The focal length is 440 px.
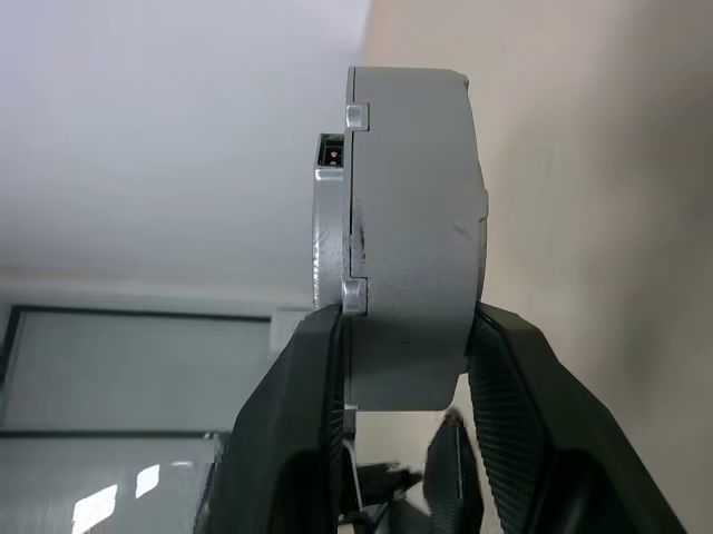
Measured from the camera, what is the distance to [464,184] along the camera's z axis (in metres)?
0.09

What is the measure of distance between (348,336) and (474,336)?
0.084 feet

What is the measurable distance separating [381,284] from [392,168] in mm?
24

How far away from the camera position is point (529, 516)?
0.212ft

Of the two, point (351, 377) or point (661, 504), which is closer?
point (661, 504)

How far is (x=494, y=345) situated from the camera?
0.254 ft

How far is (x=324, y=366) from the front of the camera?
6.9 centimetres

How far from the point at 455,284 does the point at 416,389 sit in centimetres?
2.8

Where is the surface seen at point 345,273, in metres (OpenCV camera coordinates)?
(-0.001, 0.001, 0.084)

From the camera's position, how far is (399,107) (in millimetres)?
98

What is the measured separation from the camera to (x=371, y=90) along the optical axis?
3.99 inches

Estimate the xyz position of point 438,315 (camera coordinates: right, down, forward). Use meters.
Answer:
(0.017, 0.009, 0.085)

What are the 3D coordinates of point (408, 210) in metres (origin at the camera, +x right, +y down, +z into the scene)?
(0.011, -0.011, 0.086)

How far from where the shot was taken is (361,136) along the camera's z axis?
0.09m

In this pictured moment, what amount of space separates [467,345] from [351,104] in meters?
0.06

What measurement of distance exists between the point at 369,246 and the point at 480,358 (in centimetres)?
3.1

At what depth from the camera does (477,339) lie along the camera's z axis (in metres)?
0.09

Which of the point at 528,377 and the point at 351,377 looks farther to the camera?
the point at 351,377

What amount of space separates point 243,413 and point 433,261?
44 mm

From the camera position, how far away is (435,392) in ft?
0.32

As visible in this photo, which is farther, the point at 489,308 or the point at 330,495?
the point at 489,308
